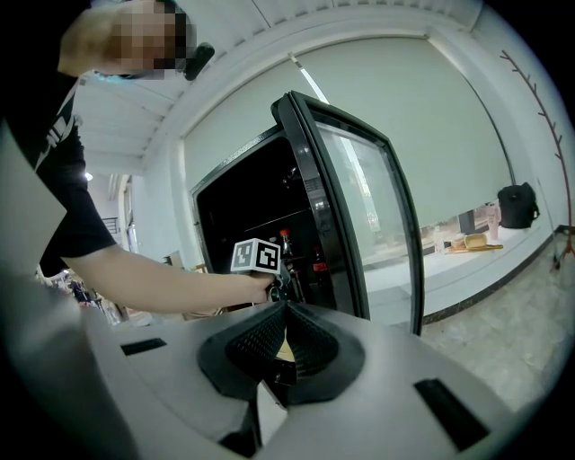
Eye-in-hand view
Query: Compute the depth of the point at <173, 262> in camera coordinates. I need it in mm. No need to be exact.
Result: 1288
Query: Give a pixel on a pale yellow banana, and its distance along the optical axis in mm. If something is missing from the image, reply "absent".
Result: absent
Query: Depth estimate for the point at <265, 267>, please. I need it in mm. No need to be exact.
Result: 256
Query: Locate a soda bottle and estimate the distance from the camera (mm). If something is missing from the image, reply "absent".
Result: <284, 242>, 383 mm
